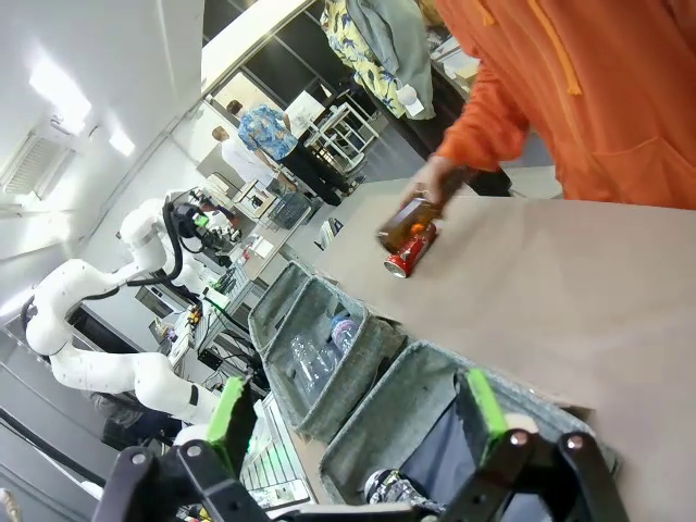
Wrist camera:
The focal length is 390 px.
the spot at (164,421) ↔ the dark can at (392,483) distance (feet) = 8.8
camera proximity the dark can at (392,483) vs the spot at (212,360) = dark can at (392,483)
true distance the spot at (678,387) to the spot at (79,89) (feet) = 11.2
